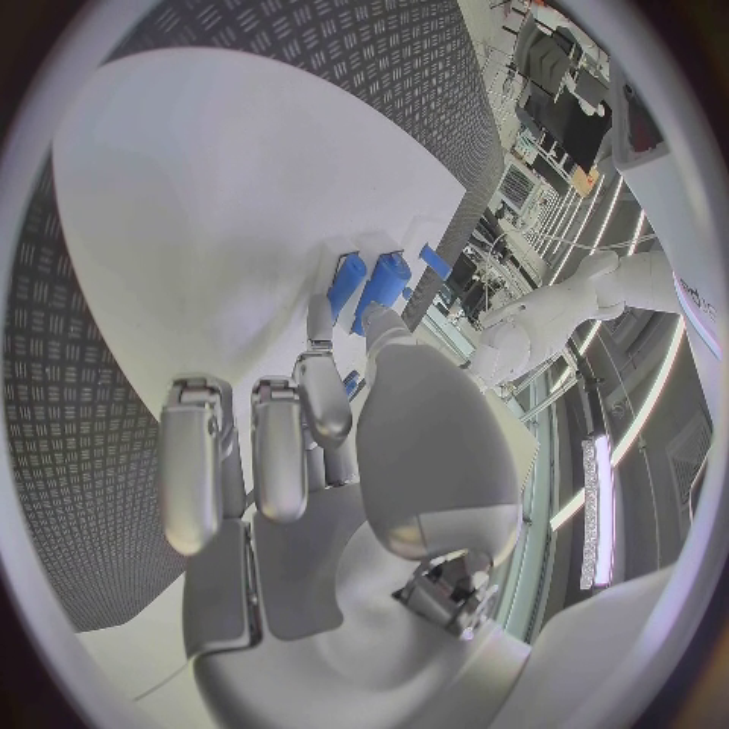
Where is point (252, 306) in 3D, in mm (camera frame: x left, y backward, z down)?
(54, -96, -24)

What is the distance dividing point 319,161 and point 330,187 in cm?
1.4

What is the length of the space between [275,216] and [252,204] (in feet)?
0.042

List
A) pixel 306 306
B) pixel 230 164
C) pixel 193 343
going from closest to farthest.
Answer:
pixel 230 164
pixel 193 343
pixel 306 306

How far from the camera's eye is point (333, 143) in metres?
0.073

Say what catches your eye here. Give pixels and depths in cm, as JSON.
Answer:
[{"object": "blue block", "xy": [385, 280], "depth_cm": 13.8}]

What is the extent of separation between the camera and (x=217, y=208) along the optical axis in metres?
0.055

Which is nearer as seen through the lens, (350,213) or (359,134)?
(359,134)

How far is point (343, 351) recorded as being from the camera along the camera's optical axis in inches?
9.95

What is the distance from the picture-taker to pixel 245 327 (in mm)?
100

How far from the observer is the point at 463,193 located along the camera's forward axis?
0.824ft

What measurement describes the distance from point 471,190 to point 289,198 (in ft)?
1.162

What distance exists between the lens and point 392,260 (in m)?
0.140

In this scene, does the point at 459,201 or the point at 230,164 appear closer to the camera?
the point at 230,164

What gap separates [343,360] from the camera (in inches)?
10.87

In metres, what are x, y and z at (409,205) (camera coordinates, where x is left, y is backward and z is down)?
(-0.045, -0.156, -0.111)

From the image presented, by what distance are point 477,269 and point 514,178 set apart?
3.962 feet

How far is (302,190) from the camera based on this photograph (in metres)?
0.078
